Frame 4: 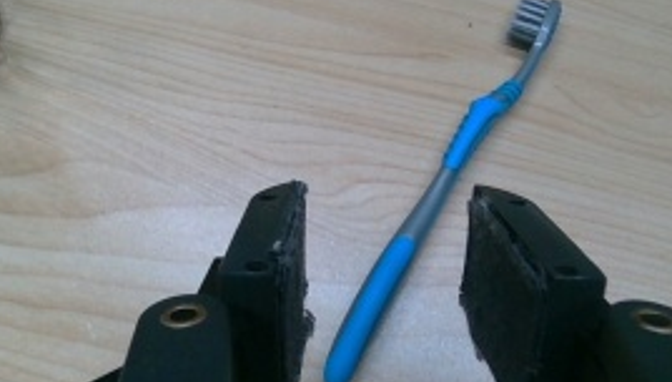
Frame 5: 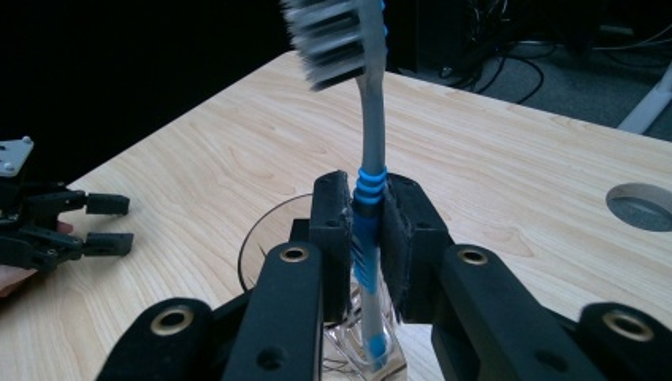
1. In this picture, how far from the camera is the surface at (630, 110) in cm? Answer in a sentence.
Relative to the camera, the surface at (630, 110) sits at a depth of 125.5 centimeters.
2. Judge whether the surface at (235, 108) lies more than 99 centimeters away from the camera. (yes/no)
no
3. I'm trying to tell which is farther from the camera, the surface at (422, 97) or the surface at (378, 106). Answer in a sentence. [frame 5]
Given the surface at (422, 97) and the surface at (378, 106), the farther one from the lens is the surface at (422, 97).
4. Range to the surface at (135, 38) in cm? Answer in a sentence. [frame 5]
The estimated depth of the surface at (135, 38) from the camera is 60.2 centimeters.
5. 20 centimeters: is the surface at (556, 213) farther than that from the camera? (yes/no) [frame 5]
yes
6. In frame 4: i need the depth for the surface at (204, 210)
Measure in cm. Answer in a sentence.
The surface at (204, 210) is at a depth of 18.1 centimeters.
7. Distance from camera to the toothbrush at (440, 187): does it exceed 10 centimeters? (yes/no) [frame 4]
yes
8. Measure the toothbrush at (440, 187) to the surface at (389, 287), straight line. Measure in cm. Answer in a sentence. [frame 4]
Measured point to point, the toothbrush at (440, 187) and the surface at (389, 287) are 4.0 centimeters apart.
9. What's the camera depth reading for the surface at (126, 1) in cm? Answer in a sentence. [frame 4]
Along the camera's viewing axis, the surface at (126, 1) is 24.0 centimeters out.
